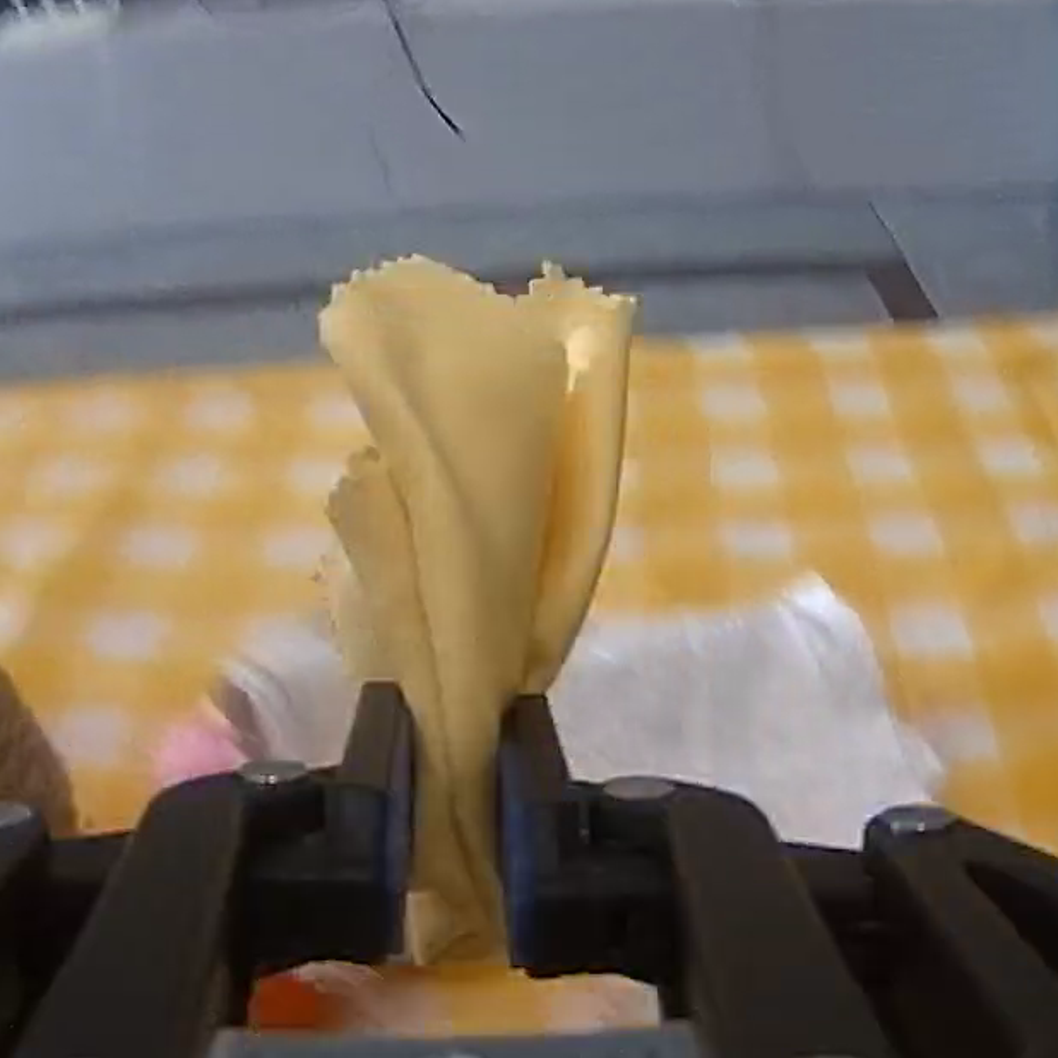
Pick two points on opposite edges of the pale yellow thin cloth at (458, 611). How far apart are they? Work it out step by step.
True size ≈ 2.7 cm
Opposite edges: (330, 601), (582, 621)
Apparent size = √((582 − 330)² + (621 − 601)²) = 253 px
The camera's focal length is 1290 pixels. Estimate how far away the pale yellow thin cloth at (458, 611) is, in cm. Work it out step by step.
Distance = focal length × true size / apparent size = 1290 × 2.7 / 253 = 13.8 cm
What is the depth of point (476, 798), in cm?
11.7
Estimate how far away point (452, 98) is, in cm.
165.2
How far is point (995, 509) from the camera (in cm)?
49.9
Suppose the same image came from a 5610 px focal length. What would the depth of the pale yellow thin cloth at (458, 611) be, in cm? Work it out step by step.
Distance = focal length × true size / apparent size = 5610 × 2.7 / 253 = 59.9 cm
